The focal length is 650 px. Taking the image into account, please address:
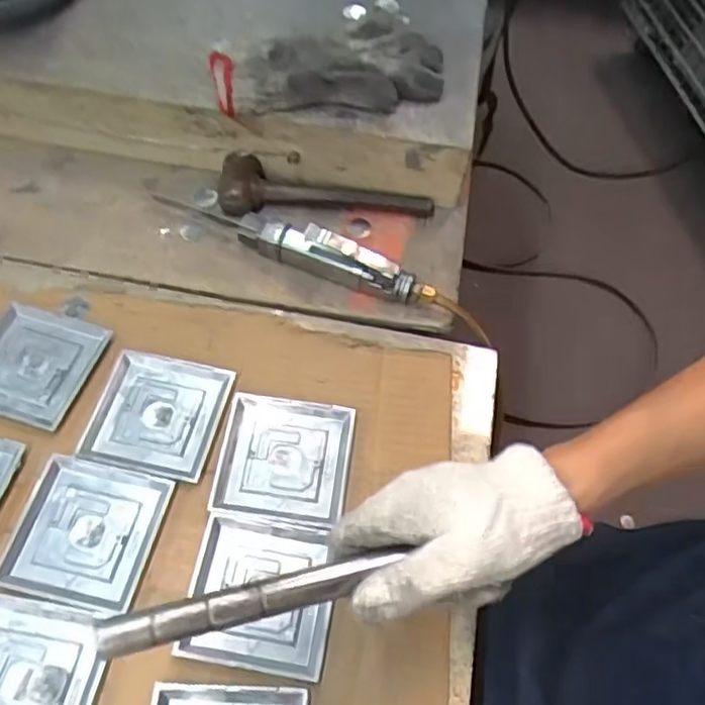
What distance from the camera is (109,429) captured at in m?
0.476

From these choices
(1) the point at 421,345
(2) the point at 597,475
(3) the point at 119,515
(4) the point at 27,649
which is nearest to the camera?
(2) the point at 597,475

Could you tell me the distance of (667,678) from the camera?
15.14 inches

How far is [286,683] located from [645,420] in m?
0.261

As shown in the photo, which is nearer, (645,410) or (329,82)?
(645,410)

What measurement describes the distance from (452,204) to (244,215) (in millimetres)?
186

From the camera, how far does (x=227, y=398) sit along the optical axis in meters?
0.489

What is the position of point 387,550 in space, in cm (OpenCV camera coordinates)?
(1.9, 10.9, 35.8)

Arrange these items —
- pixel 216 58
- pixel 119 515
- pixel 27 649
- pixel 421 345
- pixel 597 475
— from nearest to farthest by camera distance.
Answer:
1. pixel 597 475
2. pixel 27 649
3. pixel 119 515
4. pixel 421 345
5. pixel 216 58

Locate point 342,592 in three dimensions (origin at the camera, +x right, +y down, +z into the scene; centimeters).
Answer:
(-0.5, 12.7, 34.8)

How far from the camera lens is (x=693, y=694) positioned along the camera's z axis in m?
0.369

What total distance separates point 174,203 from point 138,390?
20.3 centimetres

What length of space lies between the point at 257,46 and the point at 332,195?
0.156m

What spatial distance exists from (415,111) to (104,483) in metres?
0.392

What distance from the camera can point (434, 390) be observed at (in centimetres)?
49.9

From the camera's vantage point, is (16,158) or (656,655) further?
(16,158)

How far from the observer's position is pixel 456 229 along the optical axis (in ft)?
1.924

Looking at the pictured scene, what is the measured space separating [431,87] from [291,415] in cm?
31.3

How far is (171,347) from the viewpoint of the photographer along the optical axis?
515 millimetres

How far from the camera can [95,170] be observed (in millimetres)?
622

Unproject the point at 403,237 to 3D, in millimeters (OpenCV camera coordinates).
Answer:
(46, -104, 594)

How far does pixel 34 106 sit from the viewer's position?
23.37 inches
